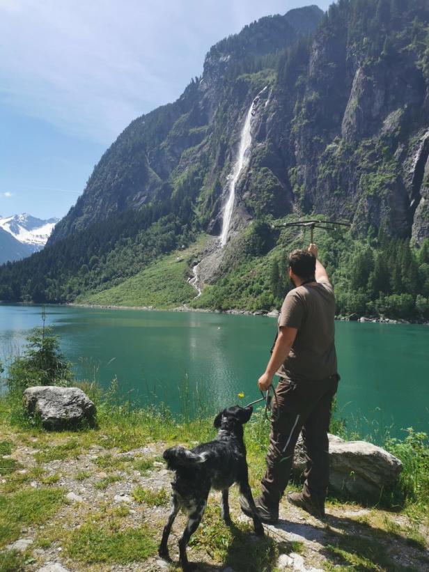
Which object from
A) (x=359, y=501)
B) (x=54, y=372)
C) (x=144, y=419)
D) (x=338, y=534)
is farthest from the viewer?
(x=54, y=372)

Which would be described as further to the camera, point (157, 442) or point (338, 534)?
point (157, 442)

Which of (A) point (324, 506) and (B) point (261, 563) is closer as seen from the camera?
(B) point (261, 563)

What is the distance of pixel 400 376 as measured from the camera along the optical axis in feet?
97.7

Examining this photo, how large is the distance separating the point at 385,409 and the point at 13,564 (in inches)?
843

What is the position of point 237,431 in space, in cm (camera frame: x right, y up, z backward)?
(31, -192, -487)

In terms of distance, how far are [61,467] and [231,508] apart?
2.94 m

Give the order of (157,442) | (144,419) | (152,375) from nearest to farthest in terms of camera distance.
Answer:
(157,442) → (144,419) → (152,375)

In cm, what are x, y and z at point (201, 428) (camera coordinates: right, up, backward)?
(-31, -341, -888)

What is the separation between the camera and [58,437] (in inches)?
293

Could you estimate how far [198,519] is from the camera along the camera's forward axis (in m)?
3.88

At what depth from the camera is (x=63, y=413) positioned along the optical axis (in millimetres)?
7938

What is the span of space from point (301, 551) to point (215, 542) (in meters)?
0.97

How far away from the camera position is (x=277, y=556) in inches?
159

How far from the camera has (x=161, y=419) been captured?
10.4 metres

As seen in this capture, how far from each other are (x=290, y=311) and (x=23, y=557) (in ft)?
12.6

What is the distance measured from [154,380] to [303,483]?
21.1 meters

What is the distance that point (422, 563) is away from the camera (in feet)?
13.1

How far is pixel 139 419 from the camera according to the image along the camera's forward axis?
9836 millimetres

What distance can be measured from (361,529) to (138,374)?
2410cm

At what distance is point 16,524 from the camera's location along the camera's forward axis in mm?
4309

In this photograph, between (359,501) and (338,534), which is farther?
(359,501)

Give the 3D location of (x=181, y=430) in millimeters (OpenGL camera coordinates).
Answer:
(-769, -3366, -8594)
